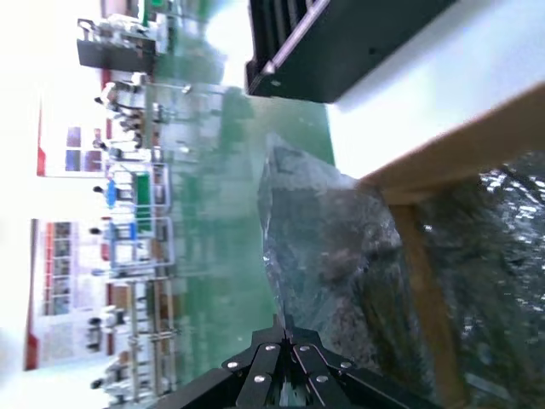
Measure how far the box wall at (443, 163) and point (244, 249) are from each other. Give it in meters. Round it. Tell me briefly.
The real-world distance between the box wall at (443, 163) and point (244, 249) is approximately 2.9 metres.
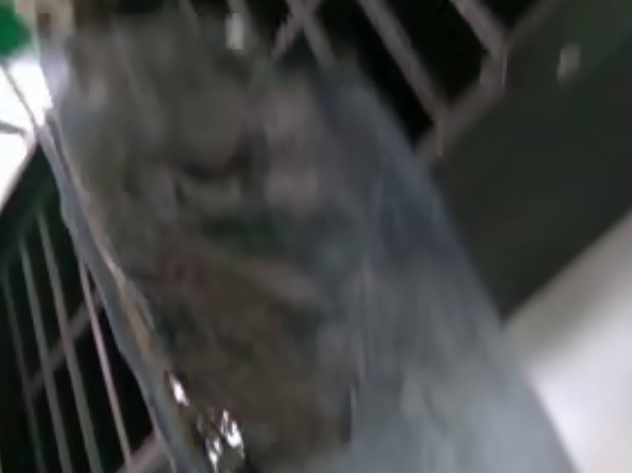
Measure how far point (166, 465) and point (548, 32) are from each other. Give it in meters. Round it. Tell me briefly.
The real-world distance between point (166, 465) and point (548, 32) is approximately 0.3 metres.
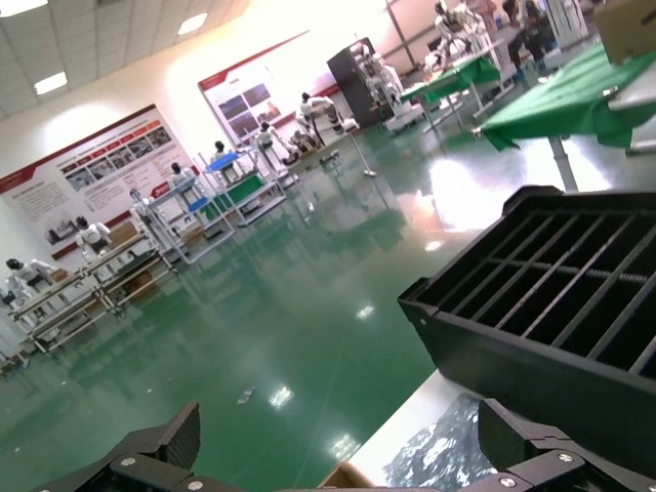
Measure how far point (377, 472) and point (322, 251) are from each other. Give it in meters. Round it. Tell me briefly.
The real-world distance between point (377, 472) and point (322, 251) is approximately 3.2 metres.
